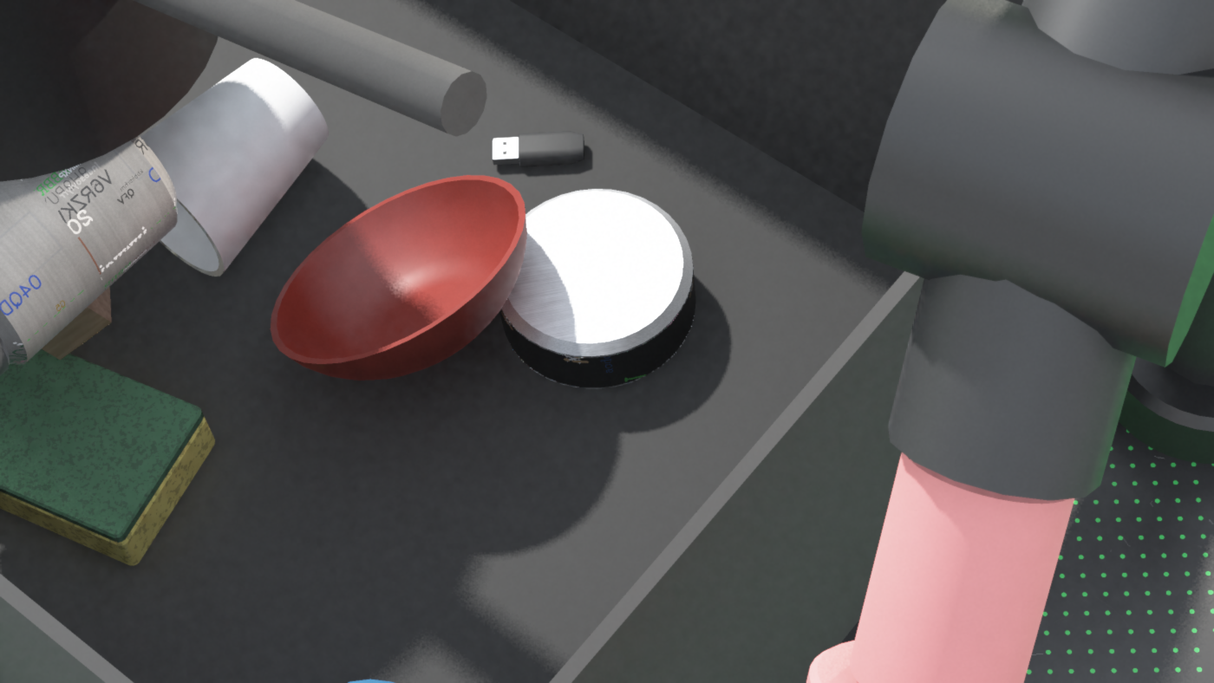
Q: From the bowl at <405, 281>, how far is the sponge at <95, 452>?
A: Best guess: 15.2 cm.
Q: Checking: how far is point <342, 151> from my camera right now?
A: I'd estimate 104.9 cm.
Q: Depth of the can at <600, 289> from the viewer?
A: I'd estimate 95.6 cm.
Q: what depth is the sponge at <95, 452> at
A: The depth is 94.1 cm.
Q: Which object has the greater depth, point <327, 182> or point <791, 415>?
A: Point <327, 182>, I'd say.
